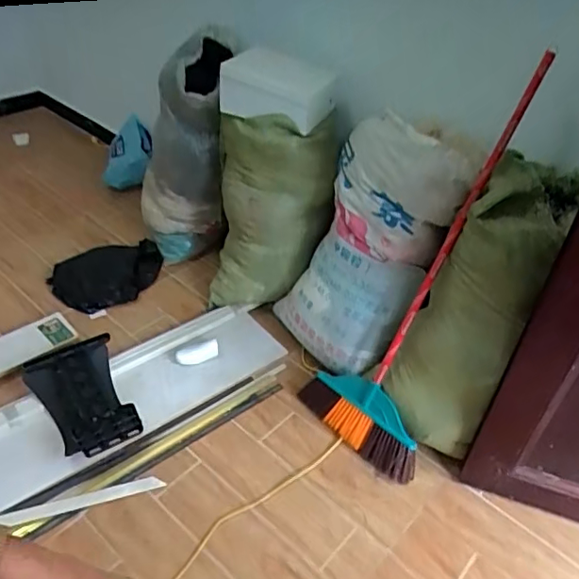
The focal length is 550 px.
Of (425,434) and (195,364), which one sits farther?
(195,364)

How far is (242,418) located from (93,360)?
44.7 centimetres

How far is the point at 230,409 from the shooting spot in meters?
1.607

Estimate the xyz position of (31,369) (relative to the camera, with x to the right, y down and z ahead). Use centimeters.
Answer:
(-70.8, 21.9, 150.1)

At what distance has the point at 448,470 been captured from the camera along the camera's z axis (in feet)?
5.076

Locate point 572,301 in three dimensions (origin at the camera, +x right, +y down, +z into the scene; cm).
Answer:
(57.0, 2.4, 110.0)

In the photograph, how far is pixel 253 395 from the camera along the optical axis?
5.435 ft

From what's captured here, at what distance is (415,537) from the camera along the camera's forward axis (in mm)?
1365

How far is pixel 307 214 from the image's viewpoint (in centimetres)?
177.0

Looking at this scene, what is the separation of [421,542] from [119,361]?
0.986m

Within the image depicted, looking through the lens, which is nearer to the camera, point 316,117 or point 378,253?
point 378,253

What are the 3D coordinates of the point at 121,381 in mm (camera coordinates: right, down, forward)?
(-506, 277, 1644)

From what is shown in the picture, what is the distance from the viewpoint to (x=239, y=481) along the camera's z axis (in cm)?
142.4

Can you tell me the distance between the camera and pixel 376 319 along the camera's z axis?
1611 millimetres

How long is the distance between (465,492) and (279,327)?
2.496 feet

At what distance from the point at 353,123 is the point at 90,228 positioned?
1.067 meters

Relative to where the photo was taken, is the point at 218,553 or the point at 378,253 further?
the point at 378,253

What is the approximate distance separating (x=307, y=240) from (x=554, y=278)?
36.43 inches

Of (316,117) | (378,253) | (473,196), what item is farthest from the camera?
(316,117)

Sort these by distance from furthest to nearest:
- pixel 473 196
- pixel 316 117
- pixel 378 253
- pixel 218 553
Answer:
pixel 316 117, pixel 378 253, pixel 473 196, pixel 218 553

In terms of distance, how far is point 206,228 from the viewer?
196.1 centimetres

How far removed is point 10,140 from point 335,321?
5.882ft

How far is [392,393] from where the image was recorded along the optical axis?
1547 mm
